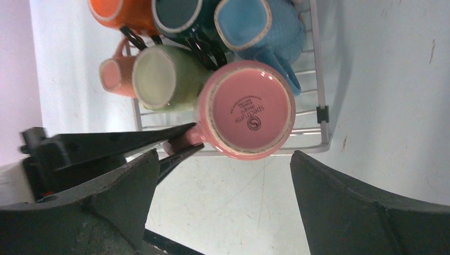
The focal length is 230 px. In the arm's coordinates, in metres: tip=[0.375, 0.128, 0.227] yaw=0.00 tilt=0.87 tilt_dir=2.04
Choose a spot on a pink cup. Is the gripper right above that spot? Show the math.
Pink cup: pixel (245, 103)
Spot straight below the gripper: (251, 140)
Offset right in the picture ≈ -0.008 m
Offset up in the picture ≈ 0.030 m
Picture right, in the arm's axes = (cos(yaw), sin(yaw)) = (cos(0.00), sin(0.00)) = (1.000, 0.000)
Picture up, in the arm's axes = (-sin(yaw), cos(yaw)) = (0.000, 1.000)
Move = offset right × picture right + offset up × picture up = -0.008 × (1.000, 0.000) + 0.030 × (0.000, 1.000) = (-0.008, 0.030) m
Goal = tip + move = (0.375, 0.128) + (-0.008, 0.030) = (0.367, 0.158) m
Distance to move = √((-0.008)² + 0.030²) = 0.031 m
Lined up (within 0.02 m)? 0.031 ≥ 0.02, so no
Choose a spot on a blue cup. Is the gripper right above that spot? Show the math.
Blue cup: pixel (260, 26)
Spot straight below the gripper: (251, 140)
Offset right in the picture ≈ -0.002 m
Offset up in the picture ≈ 0.096 m
Picture right, in the arm's axes = (cos(yaw), sin(yaw)) = (cos(0.00), sin(0.00)) = (1.000, 0.000)
Picture up, in the arm's axes = (-sin(yaw), cos(yaw)) = (0.000, 1.000)
Move = offset right × picture right + offset up × picture up = -0.002 × (1.000, 0.000) + 0.096 × (0.000, 1.000) = (-0.002, 0.096) m
Goal = tip + move = (0.375, 0.128) + (-0.002, 0.096) = (0.373, 0.224) m
Distance to move = √((-0.002)² + 0.096²) = 0.096 m
Lined up (within 0.02 m)? 0.096 ≥ 0.02, so no
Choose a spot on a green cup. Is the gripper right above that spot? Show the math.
Green cup: pixel (171, 76)
Spot straight below the gripper: (251, 140)
Offset right in the picture ≈ -0.113 m
Offset up in the picture ≈ 0.058 m
Picture right, in the arm's axes = (cos(yaw), sin(yaw)) = (cos(0.00), sin(0.00)) = (1.000, 0.000)
Picture up, in the arm's axes = (-sin(yaw), cos(yaw)) = (0.000, 1.000)
Move = offset right × picture right + offset up × picture up = -0.113 × (1.000, 0.000) + 0.058 × (0.000, 1.000) = (-0.113, 0.058) m
Goal = tip + move = (0.375, 0.128) + (-0.113, 0.058) = (0.262, 0.186) m
Distance to move = √((-0.113)² + 0.058²) = 0.127 m
Lined up (within 0.02 m)? 0.127 ≥ 0.02, so no
